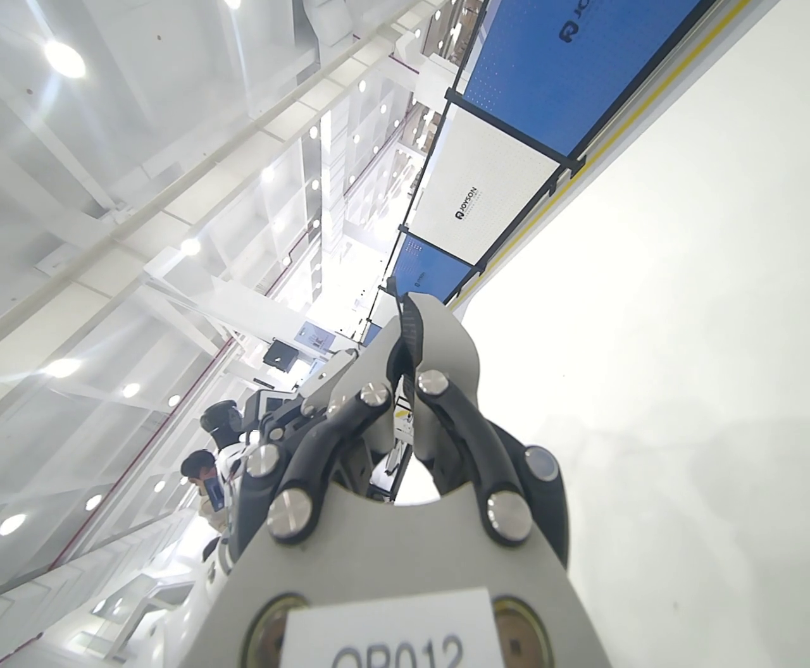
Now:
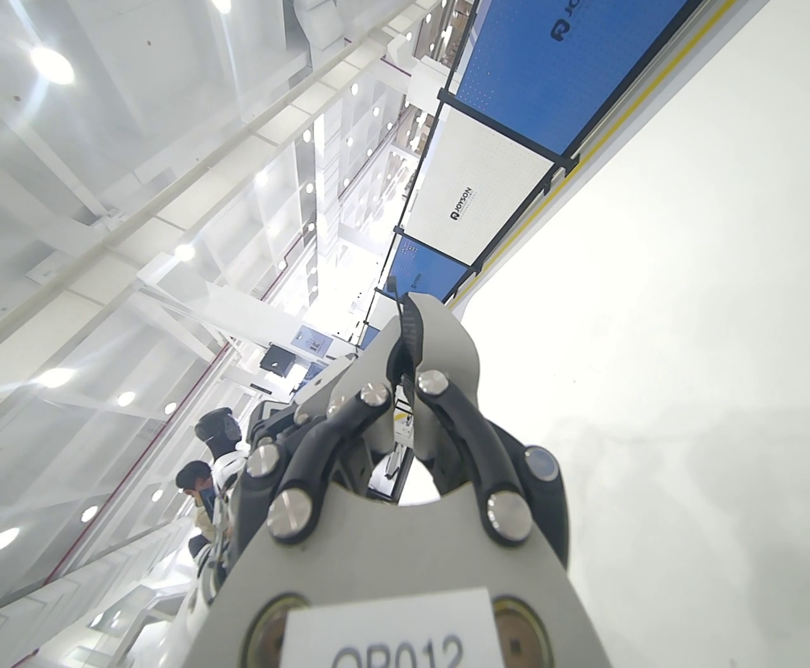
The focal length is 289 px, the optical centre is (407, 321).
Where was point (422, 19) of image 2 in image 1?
[431, 16]
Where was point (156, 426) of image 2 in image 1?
[160, 418]
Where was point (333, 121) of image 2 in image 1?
[340, 117]
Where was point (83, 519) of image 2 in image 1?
[87, 507]
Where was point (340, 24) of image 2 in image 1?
[349, 21]
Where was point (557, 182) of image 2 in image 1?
[562, 183]
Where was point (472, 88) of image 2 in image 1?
[479, 88]
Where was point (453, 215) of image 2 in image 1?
[458, 214]
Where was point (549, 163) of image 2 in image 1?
[555, 164]
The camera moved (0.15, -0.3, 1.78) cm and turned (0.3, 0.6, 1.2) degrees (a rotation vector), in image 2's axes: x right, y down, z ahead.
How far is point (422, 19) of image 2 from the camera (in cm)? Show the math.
Match in image 1: (431, 16)
Lens distortion: small
With the camera's turn undone = (431, 16) rotated by (-0.3, -0.6, -1.2) degrees = (421, 19)
Shift in x = 421 - 422 = -1 px, too small to triangulate
Estimated depth ≈ 850.9 cm
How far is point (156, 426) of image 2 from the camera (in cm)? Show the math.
Match in image 1: (160, 418)
Lens distortion: small
With the camera's turn undone = (160, 418) rotated by (-0.3, -0.6, -1.2) degrees = (156, 426)
Shift in x = 156 - 156 = 0 px, too small to triangulate
Estimated depth ≈ 700.6 cm
